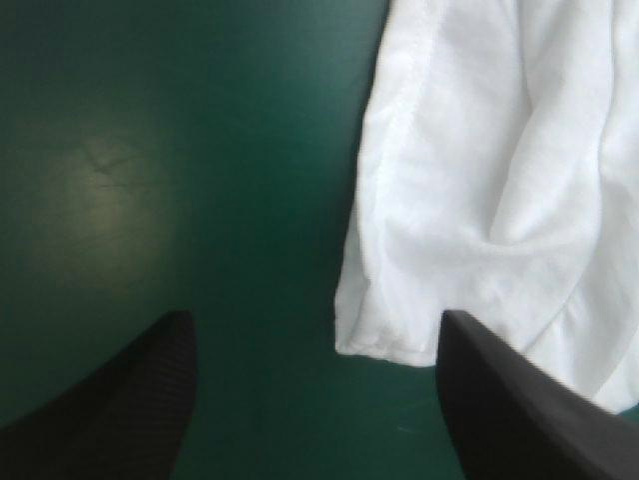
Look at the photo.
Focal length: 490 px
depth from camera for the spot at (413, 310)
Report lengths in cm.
18.6 centimetres.
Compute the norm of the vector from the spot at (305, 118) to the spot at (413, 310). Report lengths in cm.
8.2 centimetres.
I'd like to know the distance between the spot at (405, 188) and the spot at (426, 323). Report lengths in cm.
5.2 centimetres.
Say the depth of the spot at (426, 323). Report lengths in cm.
18.7 centimetres.
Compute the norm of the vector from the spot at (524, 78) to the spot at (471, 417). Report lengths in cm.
12.5 centimetres.
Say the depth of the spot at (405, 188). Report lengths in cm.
18.2 centimetres.
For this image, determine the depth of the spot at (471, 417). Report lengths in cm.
9.8 centimetres.
